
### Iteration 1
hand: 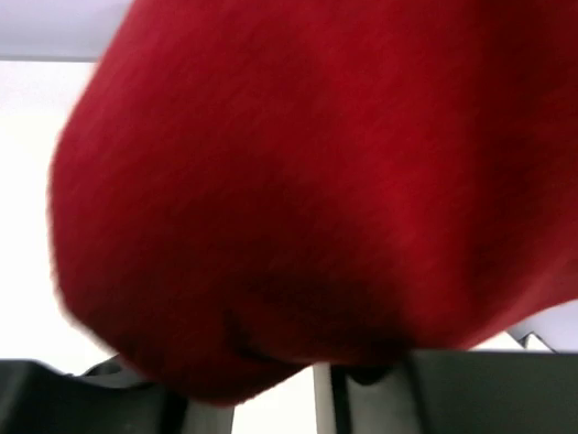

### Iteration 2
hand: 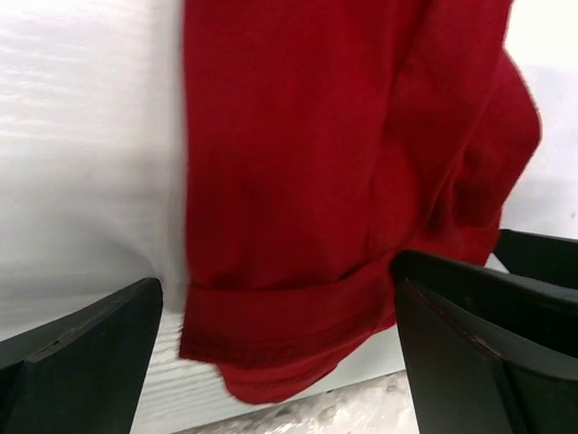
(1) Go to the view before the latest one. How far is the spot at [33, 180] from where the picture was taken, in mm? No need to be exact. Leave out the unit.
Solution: 409
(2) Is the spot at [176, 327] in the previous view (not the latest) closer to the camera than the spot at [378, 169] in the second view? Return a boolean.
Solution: True
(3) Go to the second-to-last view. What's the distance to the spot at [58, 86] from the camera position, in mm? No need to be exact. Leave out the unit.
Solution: 530
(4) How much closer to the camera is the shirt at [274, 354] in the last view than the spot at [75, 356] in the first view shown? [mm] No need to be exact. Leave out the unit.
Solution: 156
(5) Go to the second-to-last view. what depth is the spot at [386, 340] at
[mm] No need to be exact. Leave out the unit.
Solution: 73
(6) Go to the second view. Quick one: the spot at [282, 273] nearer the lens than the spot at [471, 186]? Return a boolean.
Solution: True
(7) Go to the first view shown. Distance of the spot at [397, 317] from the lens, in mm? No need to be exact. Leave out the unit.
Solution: 71
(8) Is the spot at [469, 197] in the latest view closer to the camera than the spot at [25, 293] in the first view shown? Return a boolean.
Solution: True
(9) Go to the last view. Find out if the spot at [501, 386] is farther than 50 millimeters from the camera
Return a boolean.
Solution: True
